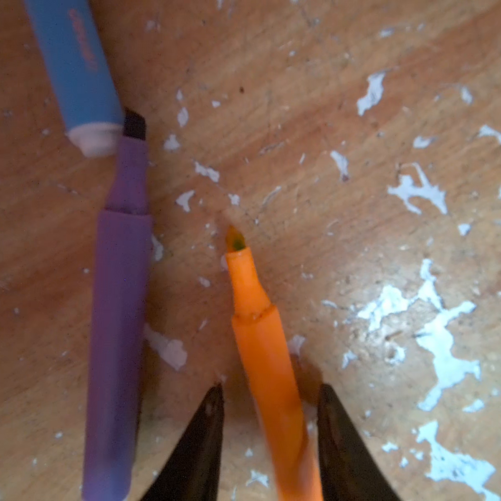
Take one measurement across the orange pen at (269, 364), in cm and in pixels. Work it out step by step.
Actual size ≈ 1.4 cm
Edges: (245, 371), (290, 359)
Apparent size = √((290 - 245)² + (371 - 359)²) = 47 px
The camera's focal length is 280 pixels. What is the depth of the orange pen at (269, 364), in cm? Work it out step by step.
Distance = focal length · actual size / apparent size = 280 · 1.4 / 47 = 8.3 cm
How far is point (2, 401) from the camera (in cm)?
10.7
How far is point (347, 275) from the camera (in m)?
0.092
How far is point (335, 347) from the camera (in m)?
0.096
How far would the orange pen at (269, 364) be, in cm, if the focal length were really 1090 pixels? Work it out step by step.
Distance = focal length · actual size / apparent size = 1090 · 1.4 / 47 = 32.5 cm
